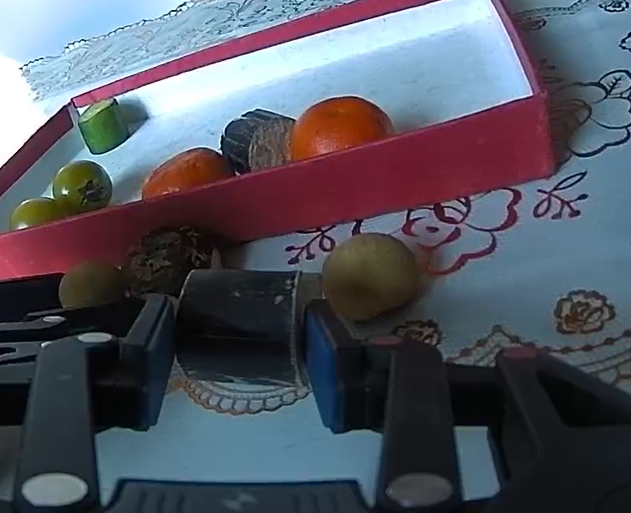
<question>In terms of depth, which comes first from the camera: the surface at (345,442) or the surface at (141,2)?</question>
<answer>surface at (345,442)</answer>
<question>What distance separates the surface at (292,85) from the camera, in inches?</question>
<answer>14.9</answer>
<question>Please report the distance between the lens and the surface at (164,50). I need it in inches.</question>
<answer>23.3</answer>
